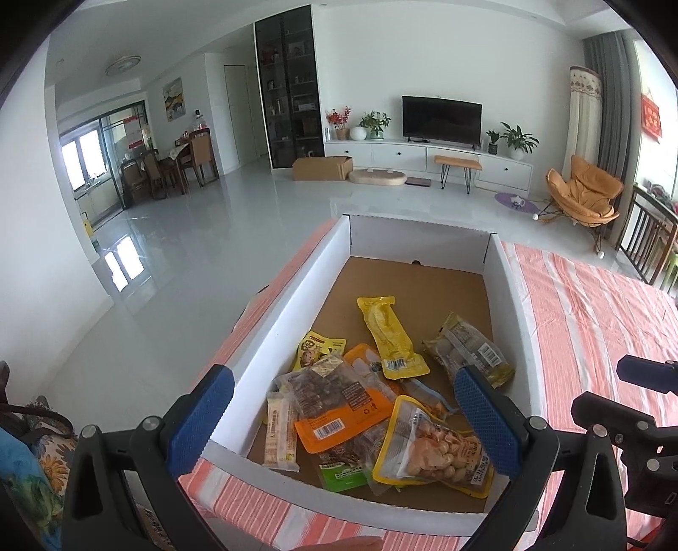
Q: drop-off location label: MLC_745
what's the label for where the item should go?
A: MLC_745
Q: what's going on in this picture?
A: two dark grippers with blue pads are held over an open box of packaged snacks on a striped cloth, with a bright living room behind.
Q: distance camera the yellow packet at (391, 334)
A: 0.37 meters.
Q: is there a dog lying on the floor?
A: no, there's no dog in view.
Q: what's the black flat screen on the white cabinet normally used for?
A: it's a tv, used for watching shows and movies.
